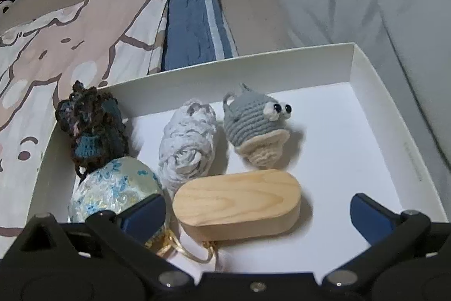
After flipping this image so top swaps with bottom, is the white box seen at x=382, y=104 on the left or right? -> right
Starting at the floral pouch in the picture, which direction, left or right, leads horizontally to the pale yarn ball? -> right
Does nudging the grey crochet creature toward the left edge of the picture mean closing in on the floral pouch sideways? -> yes
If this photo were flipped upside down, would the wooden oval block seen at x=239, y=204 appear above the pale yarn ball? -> yes
